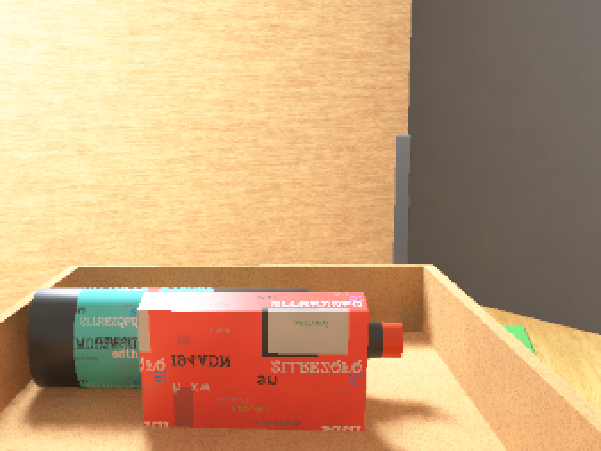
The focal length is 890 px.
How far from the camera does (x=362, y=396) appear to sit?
66.0cm

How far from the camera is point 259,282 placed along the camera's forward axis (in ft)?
3.25

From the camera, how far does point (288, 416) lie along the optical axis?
0.66m

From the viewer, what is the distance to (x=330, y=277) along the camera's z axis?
39.02 inches

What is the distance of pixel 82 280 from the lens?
0.98 meters

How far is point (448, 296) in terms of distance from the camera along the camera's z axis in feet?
2.80

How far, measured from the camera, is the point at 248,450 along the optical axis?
0.62m

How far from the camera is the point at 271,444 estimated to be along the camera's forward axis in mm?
633

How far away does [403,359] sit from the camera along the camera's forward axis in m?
0.88
